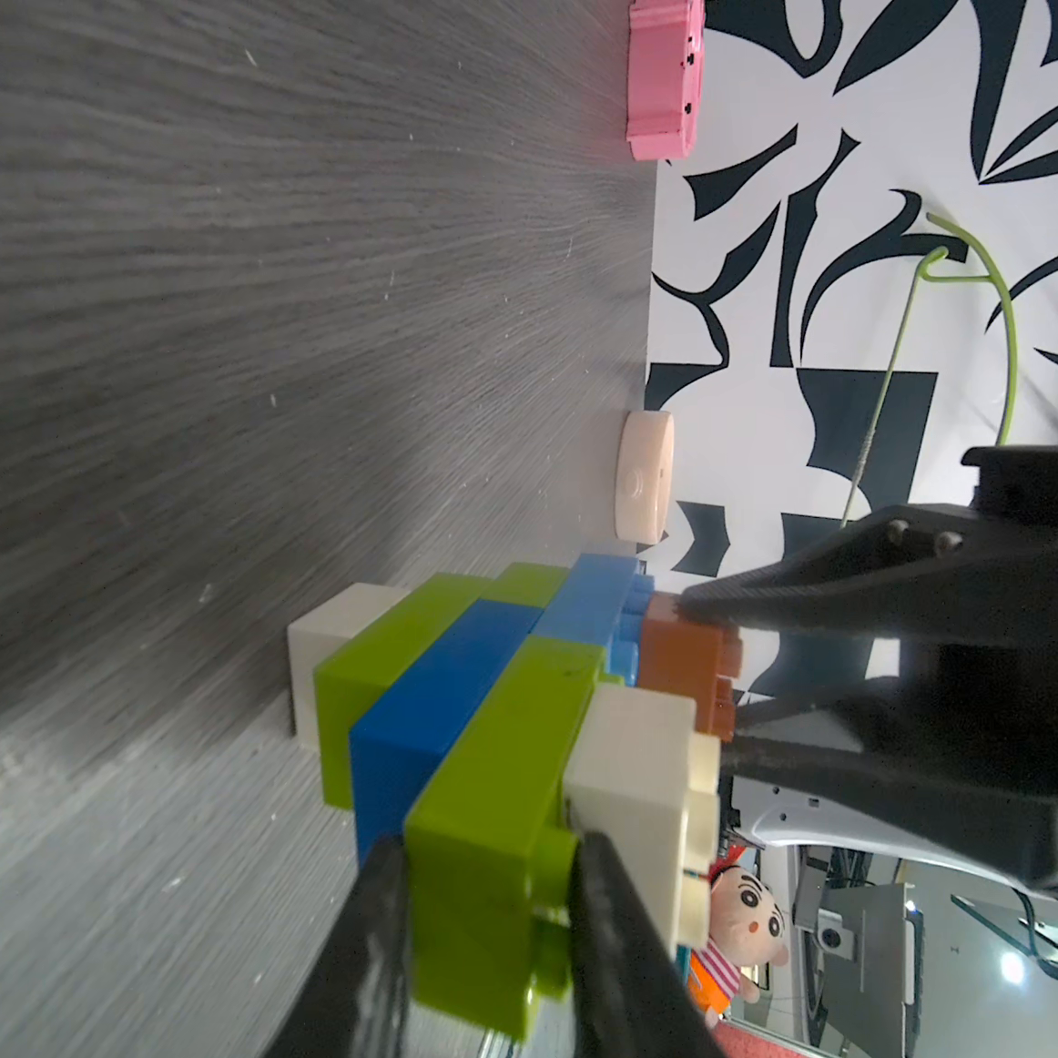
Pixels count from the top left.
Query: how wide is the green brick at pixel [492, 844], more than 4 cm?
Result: no
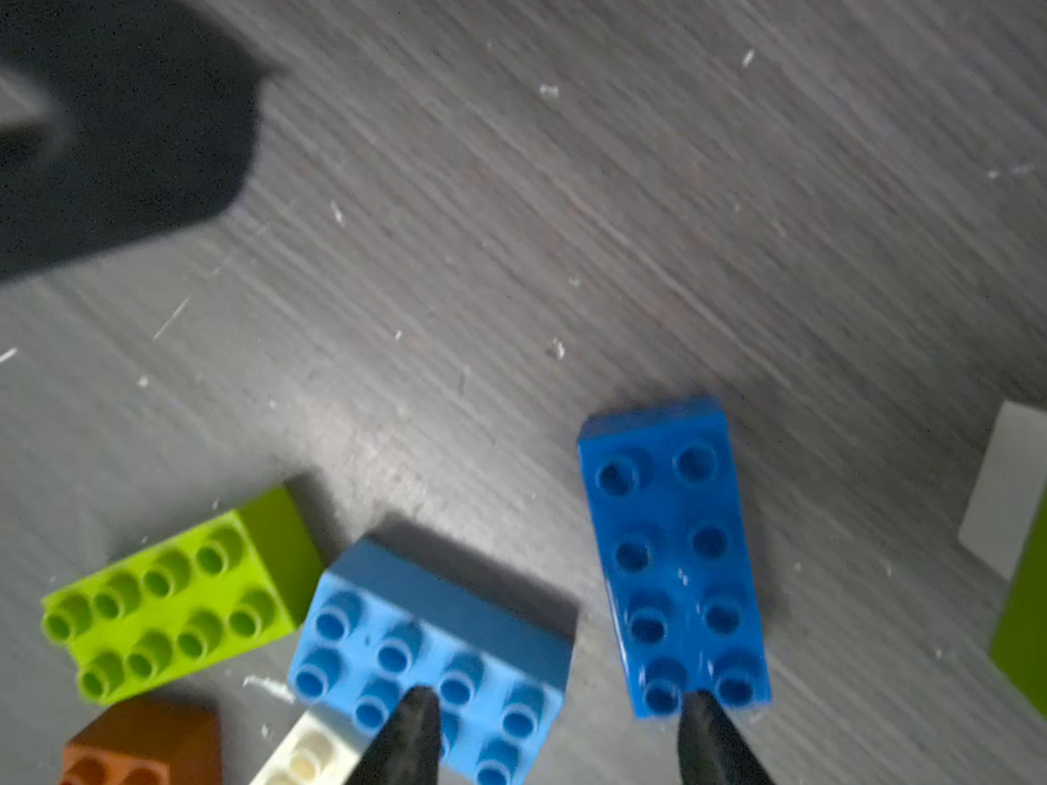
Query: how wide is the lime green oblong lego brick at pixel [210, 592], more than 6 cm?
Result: no
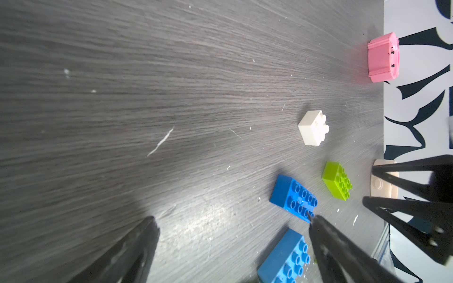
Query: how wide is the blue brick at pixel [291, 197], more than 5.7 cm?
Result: no
